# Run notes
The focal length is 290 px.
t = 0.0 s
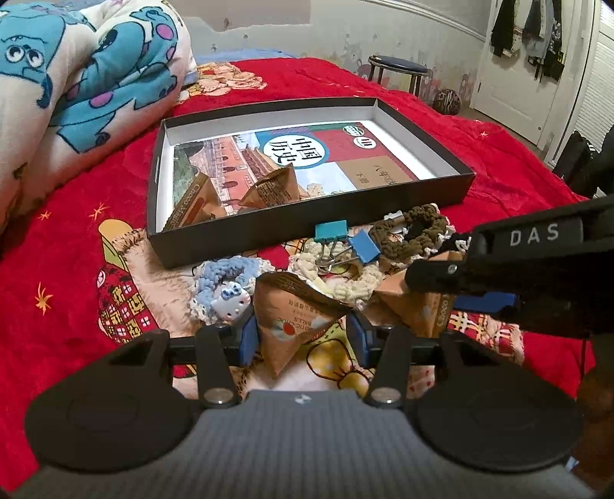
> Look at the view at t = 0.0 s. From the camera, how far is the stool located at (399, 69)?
42.6 in
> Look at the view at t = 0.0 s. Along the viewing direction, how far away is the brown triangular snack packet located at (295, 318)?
5.1 in
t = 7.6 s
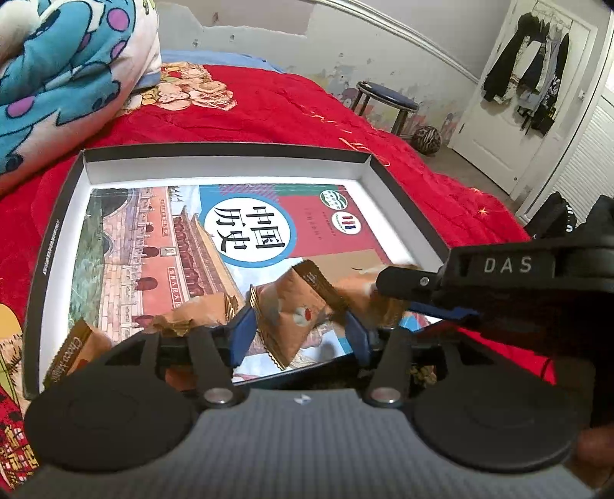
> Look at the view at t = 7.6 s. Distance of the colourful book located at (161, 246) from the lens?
7.7 in
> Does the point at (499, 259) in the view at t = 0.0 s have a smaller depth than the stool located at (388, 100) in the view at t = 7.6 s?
yes
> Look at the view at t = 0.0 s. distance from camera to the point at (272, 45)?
42.9 in
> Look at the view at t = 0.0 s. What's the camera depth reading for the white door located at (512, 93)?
75.0 in
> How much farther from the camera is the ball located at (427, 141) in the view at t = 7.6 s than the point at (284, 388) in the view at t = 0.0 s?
72.1 in
